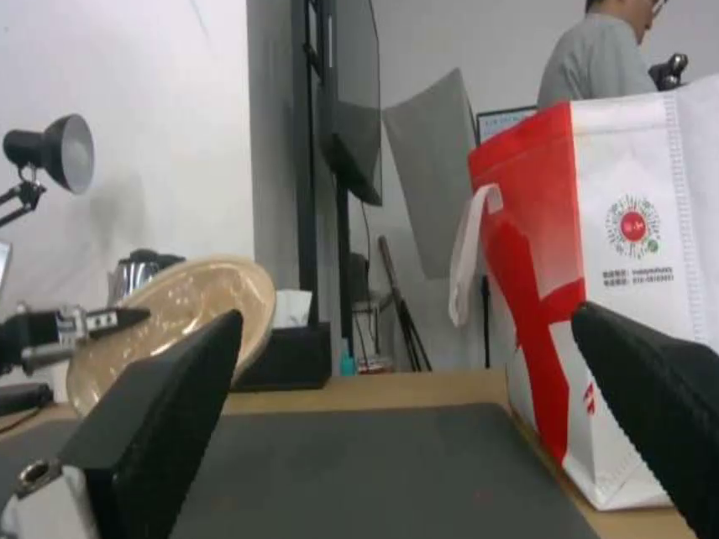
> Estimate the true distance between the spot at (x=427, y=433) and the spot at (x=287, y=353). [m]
0.370 meters
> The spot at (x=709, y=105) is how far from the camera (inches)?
13.9 inches
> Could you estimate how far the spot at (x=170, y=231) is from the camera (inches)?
39.3 inches
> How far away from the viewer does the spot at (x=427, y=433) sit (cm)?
56.4 centimeters
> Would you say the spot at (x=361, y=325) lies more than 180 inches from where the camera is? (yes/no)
no
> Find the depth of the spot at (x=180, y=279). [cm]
55.2 centimeters
